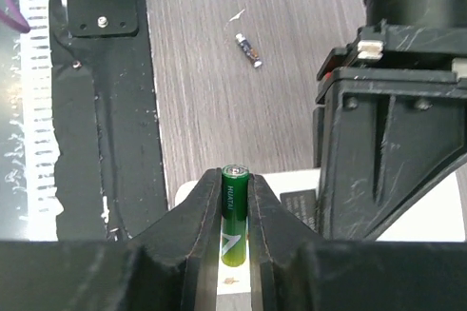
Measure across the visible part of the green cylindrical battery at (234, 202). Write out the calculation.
Physical size ≈ 4.1 cm
Opposite edges: (234, 266), (235, 166)
Apparent size = sqrt((235 - 234)^2 + (266 - 166)^2) = 100 px
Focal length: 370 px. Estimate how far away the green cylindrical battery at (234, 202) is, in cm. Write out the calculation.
Depth = focal length * physical size / apparent size = 370 * 4.1 / 100 = 15.2 cm
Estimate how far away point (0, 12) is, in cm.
29.2
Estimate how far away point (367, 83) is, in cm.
14.9
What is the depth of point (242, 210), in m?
0.14
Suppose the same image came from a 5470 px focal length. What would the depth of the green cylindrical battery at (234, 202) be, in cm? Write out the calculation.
Depth = focal length * physical size / apparent size = 5470 * 4.1 / 100 = 224.3 cm
